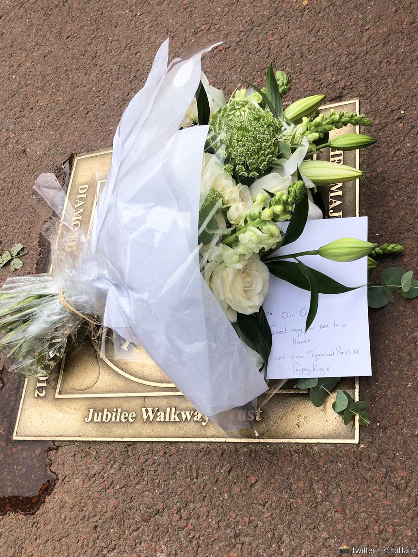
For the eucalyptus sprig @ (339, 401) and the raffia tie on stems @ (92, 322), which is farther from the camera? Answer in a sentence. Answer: Looking at the eucalyptus sprig @ (339, 401) and the raffia tie on stems @ (92, 322), the one further back is the raffia tie on stems.
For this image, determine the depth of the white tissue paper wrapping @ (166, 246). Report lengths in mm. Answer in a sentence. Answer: Along the camera's viewing axis, the white tissue paper wrapping @ (166, 246) is 664 mm out.
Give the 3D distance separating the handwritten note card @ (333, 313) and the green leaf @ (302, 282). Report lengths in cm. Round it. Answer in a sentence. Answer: The straight-line distance between the handwritten note card @ (333, 313) and the green leaf @ (302, 282) is 8 cm.
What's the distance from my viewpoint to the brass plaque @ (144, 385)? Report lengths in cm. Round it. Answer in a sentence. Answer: The camera sees the brass plaque @ (144, 385) at a depth of 91 cm.
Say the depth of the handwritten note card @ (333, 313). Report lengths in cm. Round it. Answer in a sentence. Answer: The handwritten note card @ (333, 313) sits 79 cm from the camera.
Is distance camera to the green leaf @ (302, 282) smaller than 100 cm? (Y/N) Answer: Y
